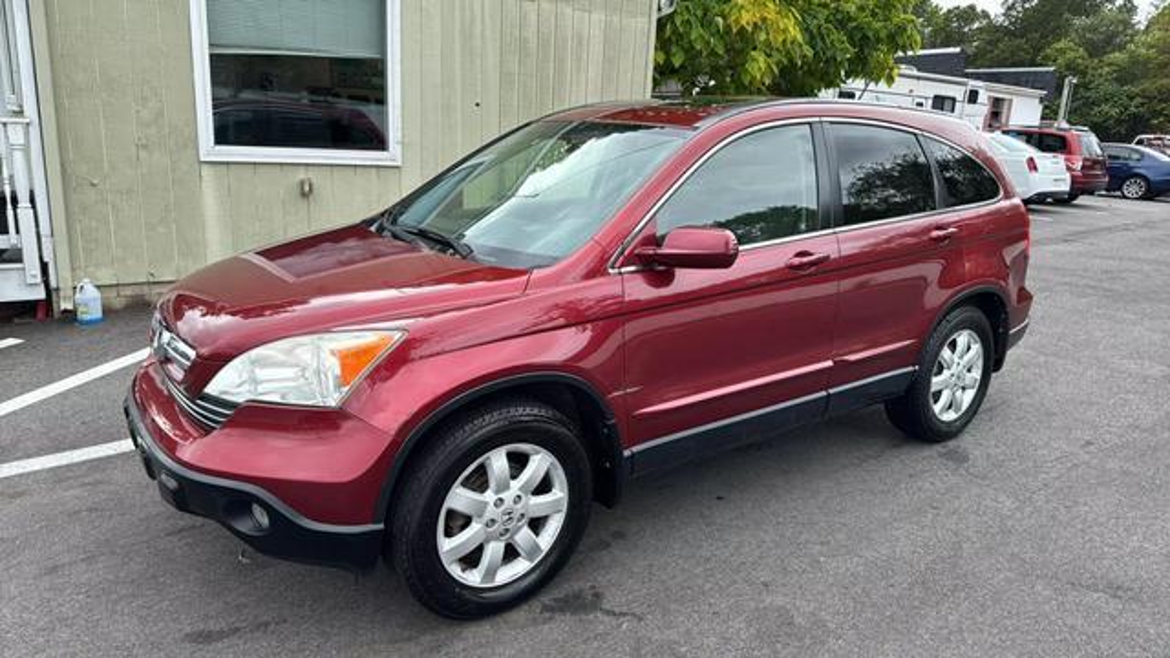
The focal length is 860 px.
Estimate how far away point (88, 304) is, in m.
6.062
